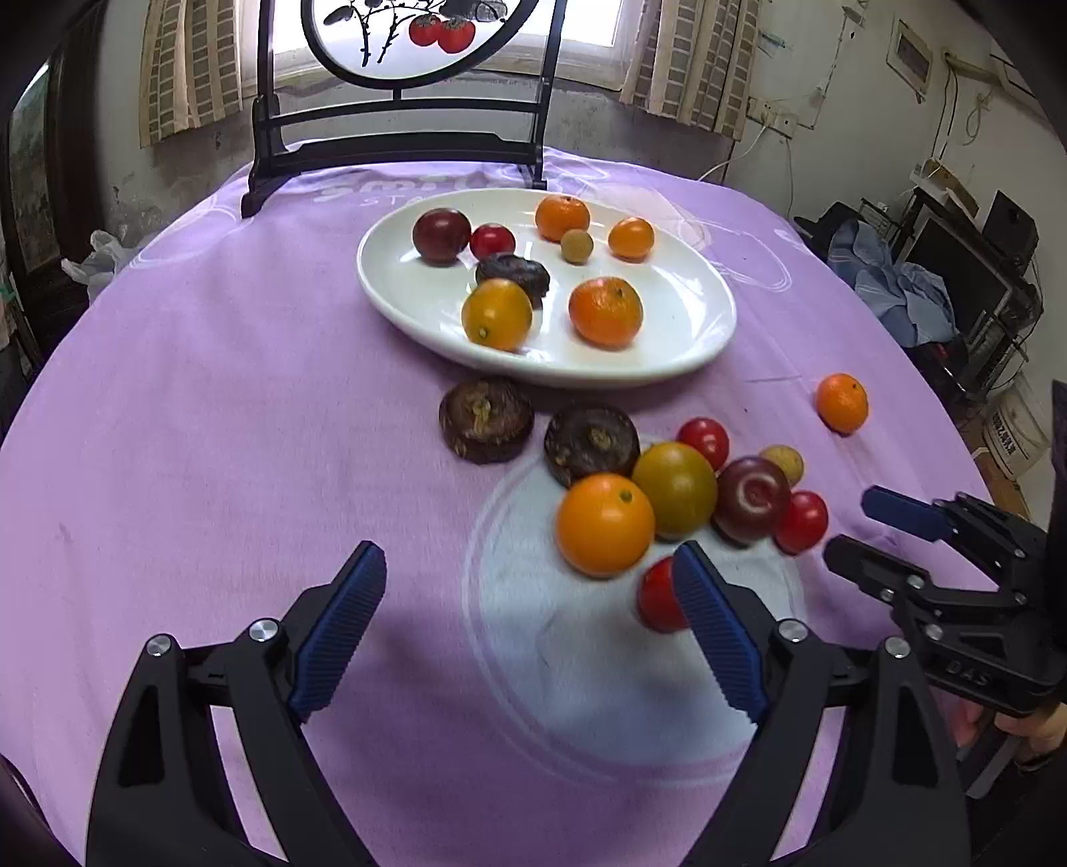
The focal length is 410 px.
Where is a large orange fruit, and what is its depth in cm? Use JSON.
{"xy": [842, 407], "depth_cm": 21.9}
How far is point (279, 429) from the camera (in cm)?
17.3
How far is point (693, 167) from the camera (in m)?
0.921
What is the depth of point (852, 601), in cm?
15.2
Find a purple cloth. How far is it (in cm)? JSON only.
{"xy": [231, 423], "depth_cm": 17.0}
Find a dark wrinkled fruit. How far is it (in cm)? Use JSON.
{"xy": [587, 437], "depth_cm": 17.4}
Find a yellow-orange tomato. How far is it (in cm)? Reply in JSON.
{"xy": [605, 522], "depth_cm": 13.3}
